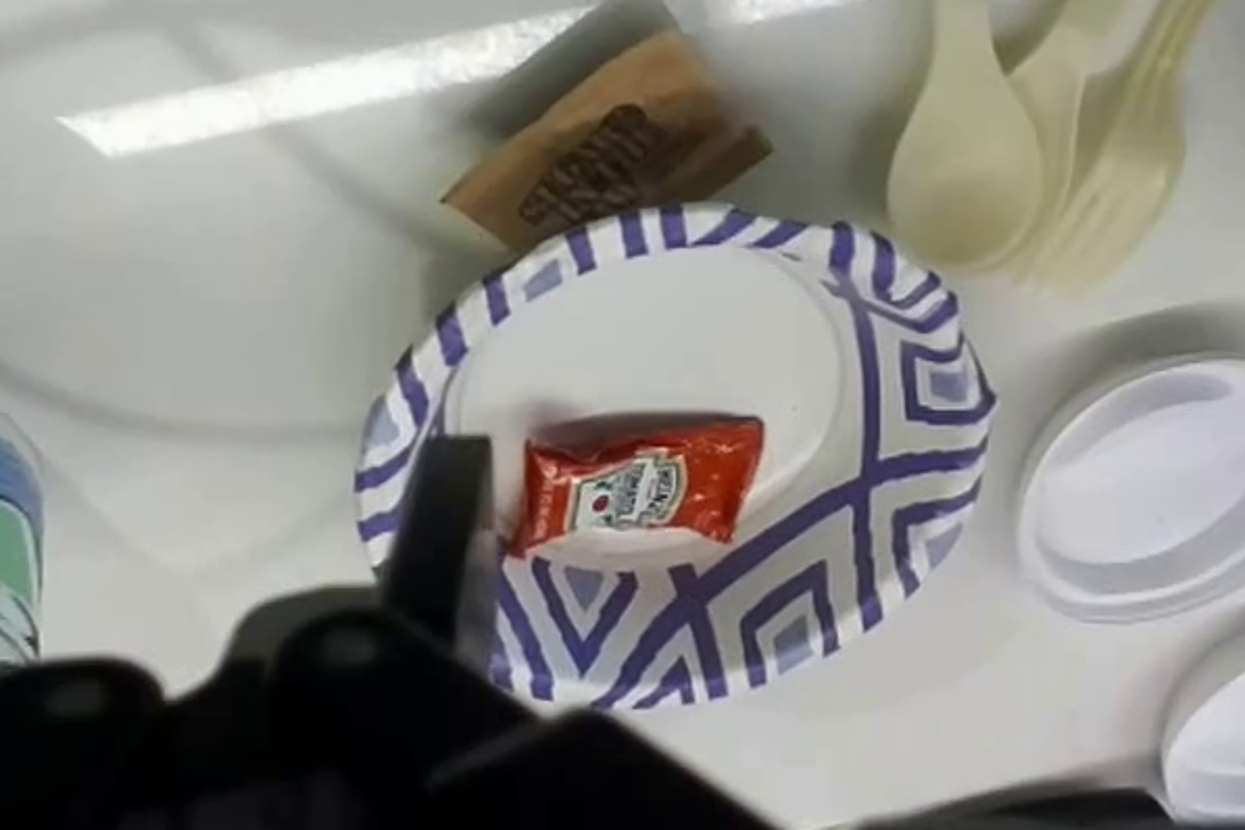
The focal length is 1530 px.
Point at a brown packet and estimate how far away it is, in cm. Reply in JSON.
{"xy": [639, 140], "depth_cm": 33.9}
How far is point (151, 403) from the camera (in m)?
0.37
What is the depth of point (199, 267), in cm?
34.8
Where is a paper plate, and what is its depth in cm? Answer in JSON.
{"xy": [795, 332], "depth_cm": 39.2}
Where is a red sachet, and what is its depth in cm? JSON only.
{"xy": [657, 478], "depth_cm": 40.4}
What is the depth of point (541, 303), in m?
0.37
